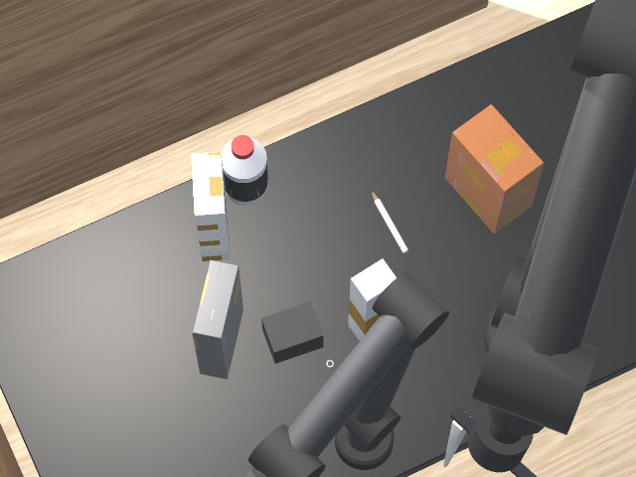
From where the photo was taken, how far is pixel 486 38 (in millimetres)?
3417

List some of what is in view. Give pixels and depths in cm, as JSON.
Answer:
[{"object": "box", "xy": [367, 295], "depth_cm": 236.7}]

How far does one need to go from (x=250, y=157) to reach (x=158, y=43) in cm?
53.8

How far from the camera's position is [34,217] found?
328.8cm

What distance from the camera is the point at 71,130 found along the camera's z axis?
311.0cm

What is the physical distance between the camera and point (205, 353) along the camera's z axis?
2430 mm

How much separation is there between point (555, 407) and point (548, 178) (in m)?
0.718

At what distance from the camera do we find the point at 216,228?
8.102 ft

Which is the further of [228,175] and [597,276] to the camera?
[228,175]

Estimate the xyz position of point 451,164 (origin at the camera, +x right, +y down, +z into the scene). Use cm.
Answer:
(18.2, -10.1, 256.7)

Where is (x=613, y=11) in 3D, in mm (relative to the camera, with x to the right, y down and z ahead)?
(297, -228, 1894)

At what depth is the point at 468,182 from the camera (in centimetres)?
255.3

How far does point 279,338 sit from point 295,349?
0.095 ft

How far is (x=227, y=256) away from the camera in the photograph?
257.1cm

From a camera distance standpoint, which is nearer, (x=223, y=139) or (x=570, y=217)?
(x=570, y=217)

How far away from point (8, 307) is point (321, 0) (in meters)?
0.851

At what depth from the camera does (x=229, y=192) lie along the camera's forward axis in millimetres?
2590

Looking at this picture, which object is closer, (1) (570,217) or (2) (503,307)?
(1) (570,217)
